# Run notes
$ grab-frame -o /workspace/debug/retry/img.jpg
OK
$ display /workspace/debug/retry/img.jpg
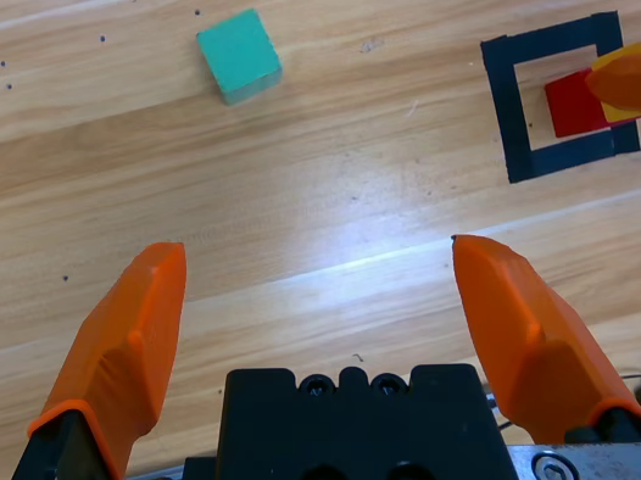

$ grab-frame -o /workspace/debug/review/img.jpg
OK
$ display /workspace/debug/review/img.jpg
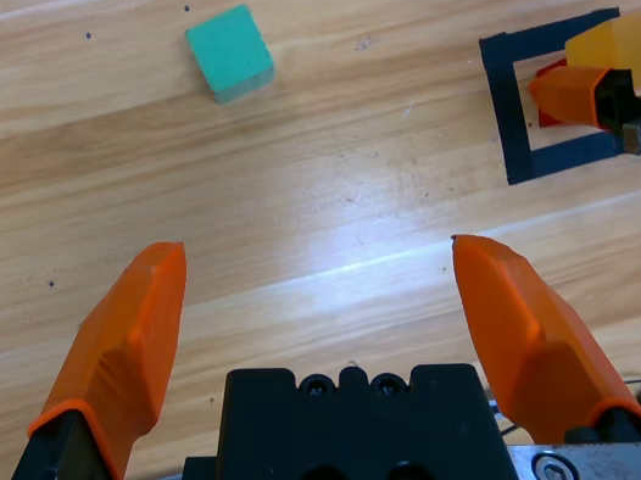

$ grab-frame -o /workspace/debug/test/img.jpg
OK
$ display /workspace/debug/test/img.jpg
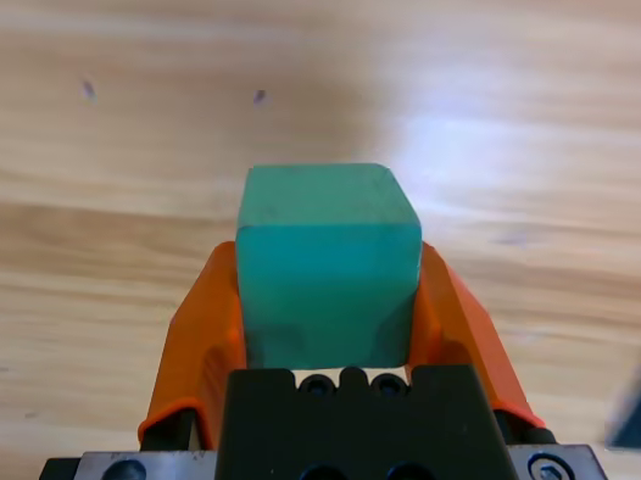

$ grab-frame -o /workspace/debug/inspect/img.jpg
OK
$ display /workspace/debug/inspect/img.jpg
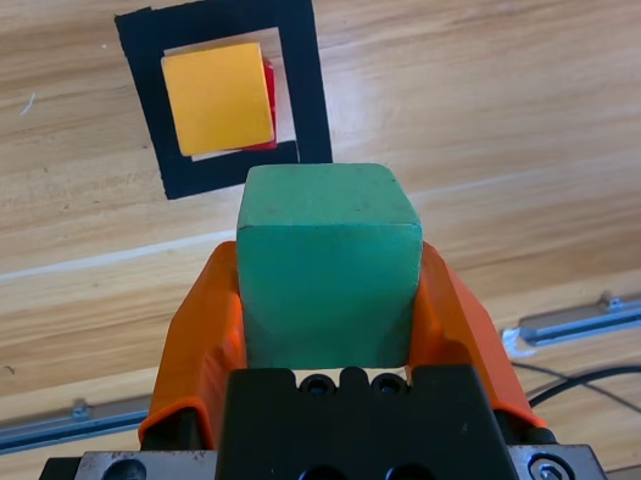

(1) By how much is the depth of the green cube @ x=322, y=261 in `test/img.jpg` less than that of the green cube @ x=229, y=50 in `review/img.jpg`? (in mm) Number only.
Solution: 173
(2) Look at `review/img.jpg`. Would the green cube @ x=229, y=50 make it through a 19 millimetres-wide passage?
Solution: Nope
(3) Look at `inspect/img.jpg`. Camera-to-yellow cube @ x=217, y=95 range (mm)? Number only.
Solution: 187
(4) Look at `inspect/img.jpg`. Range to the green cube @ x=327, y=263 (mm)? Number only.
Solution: 108
